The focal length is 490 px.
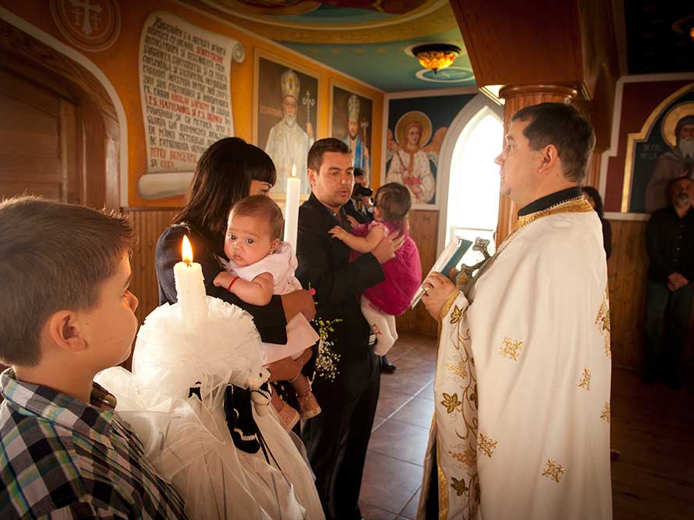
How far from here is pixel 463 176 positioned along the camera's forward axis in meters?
6.85

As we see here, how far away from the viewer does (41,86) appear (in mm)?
2915

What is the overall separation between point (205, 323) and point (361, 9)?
3564mm

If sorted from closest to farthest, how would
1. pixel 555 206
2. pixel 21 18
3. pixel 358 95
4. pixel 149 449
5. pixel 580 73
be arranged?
pixel 149 449
pixel 555 206
pixel 580 73
pixel 21 18
pixel 358 95

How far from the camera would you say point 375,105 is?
6.66 metres

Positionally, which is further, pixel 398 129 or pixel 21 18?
pixel 398 129

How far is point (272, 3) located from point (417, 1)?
1.09m

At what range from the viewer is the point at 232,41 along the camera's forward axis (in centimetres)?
418

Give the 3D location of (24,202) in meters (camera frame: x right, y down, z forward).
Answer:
(-0.46, -0.08, 0.68)

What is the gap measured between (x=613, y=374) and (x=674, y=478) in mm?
2301

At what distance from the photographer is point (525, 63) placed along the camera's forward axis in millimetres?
2315

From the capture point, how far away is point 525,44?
2.23 m

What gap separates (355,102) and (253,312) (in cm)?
538

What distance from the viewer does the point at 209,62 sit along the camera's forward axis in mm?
3951

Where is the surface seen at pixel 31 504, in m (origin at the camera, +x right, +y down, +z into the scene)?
(-0.40, 0.31, 0.61)

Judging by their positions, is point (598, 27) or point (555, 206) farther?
point (598, 27)

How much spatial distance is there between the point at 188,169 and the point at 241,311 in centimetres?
303

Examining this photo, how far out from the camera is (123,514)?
25.5 inches

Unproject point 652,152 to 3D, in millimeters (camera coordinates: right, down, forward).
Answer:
(3323, -1166, 5373)

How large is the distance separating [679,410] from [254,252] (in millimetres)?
4598

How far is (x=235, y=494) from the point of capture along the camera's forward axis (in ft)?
2.71

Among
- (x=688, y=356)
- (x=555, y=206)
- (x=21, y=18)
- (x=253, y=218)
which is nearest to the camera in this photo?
(x=253, y=218)

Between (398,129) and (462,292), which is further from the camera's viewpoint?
(398,129)
